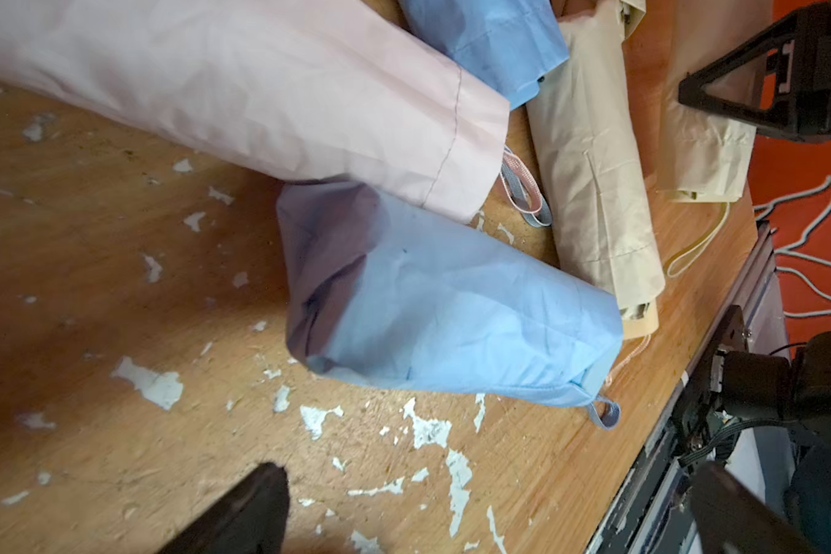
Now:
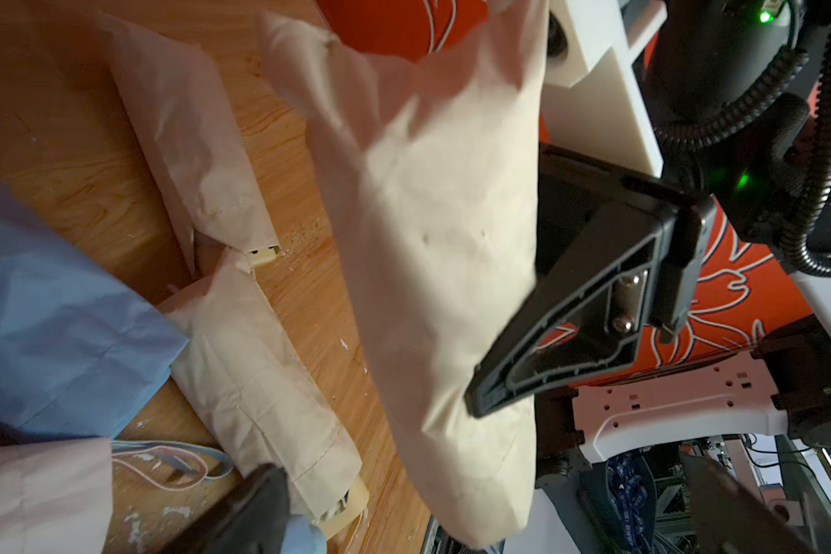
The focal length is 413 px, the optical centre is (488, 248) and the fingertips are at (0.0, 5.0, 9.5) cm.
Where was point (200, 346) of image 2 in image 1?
[574, 69]
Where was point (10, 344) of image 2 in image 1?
out of view
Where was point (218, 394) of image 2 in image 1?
[573, 131]
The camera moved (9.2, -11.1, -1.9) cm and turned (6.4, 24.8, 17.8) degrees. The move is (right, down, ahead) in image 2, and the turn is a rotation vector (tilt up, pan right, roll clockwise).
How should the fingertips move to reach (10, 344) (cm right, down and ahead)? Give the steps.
Match in image 1: out of view, so can't triangulate
Depth by eye ≈ 17.0 cm
Right of the camera ≈ -19.7 cm
Down from the camera ≈ 3.7 cm
From the fingertips = (right, down, depth) - fingertips = (-19.7, 3.7, 17.0) - (0.0, 5.0, 9.5) = (-19.7, -1.3, 7.5) cm
Would closing now pinch that exact spot? no
